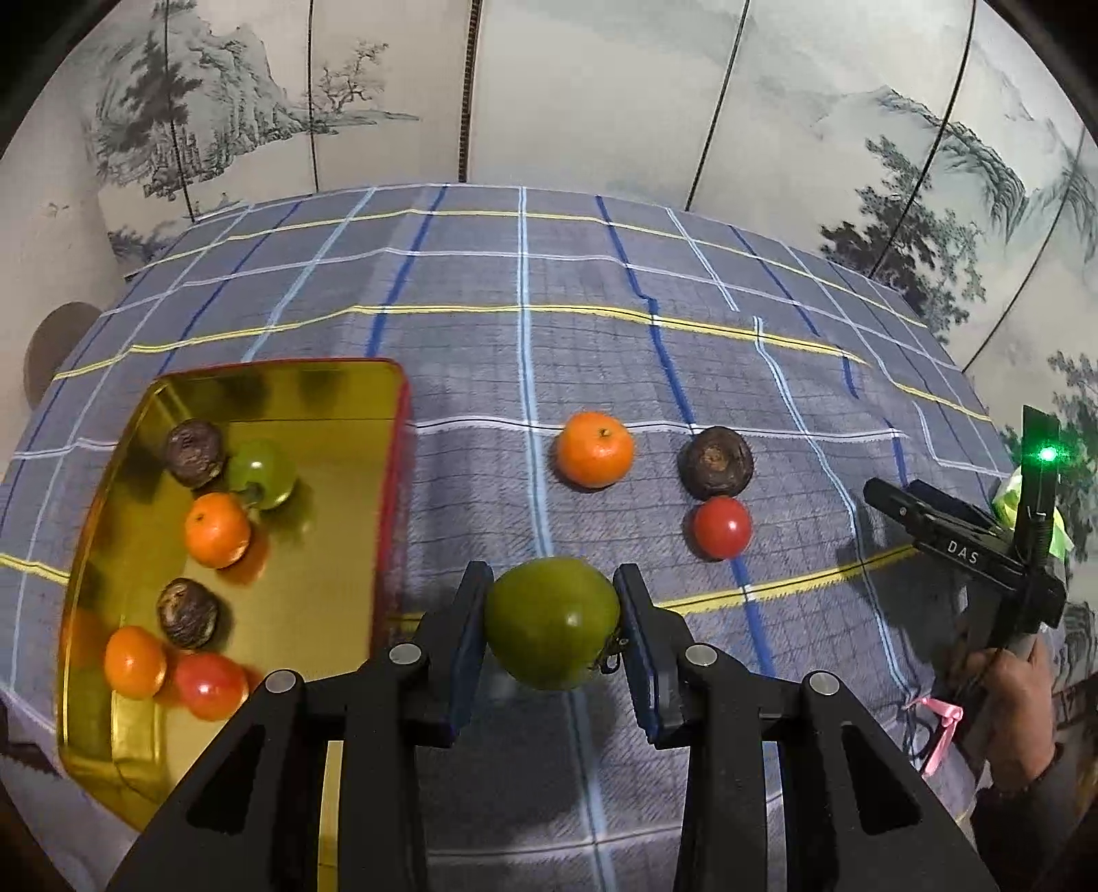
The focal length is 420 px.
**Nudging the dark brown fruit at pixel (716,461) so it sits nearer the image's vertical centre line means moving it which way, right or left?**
left

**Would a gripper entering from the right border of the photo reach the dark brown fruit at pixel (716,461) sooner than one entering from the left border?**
yes

